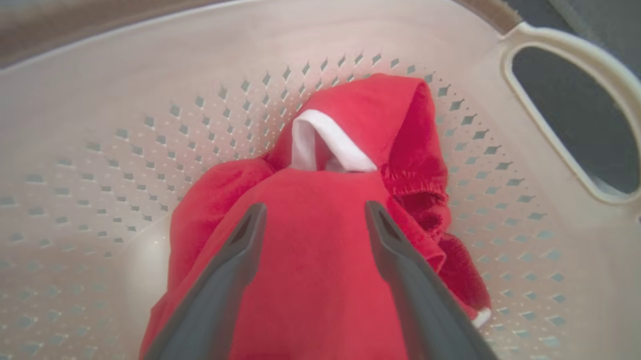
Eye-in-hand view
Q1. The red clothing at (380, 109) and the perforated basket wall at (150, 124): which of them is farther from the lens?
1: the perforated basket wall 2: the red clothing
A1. 2

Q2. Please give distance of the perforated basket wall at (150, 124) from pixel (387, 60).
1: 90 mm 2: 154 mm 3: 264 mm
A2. 2

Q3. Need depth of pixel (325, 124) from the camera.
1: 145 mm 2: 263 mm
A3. 1

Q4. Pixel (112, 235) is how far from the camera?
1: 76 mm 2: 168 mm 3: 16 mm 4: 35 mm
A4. 2

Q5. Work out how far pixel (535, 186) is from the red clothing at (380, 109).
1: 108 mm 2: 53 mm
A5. 1

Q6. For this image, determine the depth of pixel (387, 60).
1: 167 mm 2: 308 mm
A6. 1

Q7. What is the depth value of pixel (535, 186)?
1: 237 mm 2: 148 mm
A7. 2

